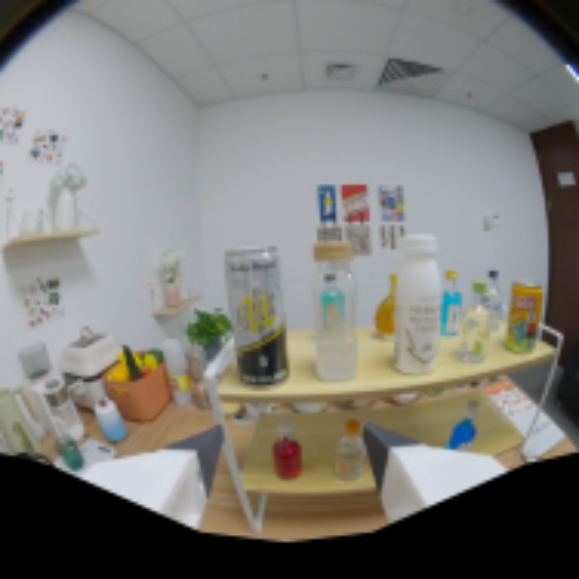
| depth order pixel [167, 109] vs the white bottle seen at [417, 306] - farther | pixel [167, 109] |
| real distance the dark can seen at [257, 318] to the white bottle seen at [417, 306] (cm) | 15.9 |
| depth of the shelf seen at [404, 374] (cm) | 27.0 |
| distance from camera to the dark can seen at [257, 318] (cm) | 25.3 |
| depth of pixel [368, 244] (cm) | 201.0 |
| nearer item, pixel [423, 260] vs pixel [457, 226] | pixel [423, 260] |
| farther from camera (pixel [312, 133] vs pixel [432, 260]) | pixel [312, 133] |
